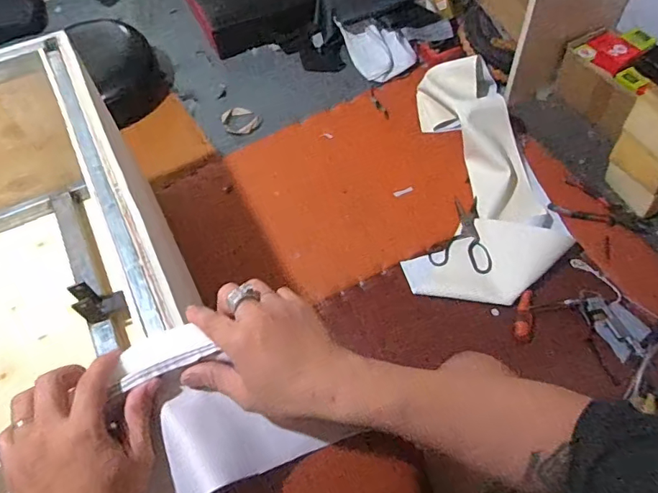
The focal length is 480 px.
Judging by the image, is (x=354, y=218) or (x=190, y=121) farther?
(x=190, y=121)

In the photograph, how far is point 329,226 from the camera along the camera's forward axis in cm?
107.9

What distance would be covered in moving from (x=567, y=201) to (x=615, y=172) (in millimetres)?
112

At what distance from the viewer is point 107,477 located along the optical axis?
357mm

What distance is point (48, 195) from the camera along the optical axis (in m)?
1.016

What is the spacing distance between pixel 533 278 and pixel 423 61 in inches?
27.28

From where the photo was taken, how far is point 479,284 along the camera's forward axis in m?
0.962

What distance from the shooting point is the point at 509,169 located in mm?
1052

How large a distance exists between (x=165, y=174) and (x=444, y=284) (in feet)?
2.512

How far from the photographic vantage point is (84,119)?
27.46 inches

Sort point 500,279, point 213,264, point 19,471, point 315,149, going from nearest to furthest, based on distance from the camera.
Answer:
1. point 19,471
2. point 500,279
3. point 213,264
4. point 315,149

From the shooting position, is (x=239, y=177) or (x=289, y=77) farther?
(x=289, y=77)

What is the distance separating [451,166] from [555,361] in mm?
488

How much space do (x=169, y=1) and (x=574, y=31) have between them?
1.178 meters

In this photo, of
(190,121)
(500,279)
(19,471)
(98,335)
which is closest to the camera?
(19,471)

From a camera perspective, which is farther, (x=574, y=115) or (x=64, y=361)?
(x=574, y=115)

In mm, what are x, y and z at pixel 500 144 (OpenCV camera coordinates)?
(379, -225, 1053)

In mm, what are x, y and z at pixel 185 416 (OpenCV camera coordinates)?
(-121, 143, 408)

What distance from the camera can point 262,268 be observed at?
103.4 cm

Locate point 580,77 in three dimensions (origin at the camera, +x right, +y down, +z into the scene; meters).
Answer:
(0.589, -0.396, 1.107)

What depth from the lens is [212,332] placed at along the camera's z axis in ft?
1.323

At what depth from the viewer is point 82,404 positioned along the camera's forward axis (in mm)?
369

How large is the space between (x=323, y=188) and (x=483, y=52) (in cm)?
55.1
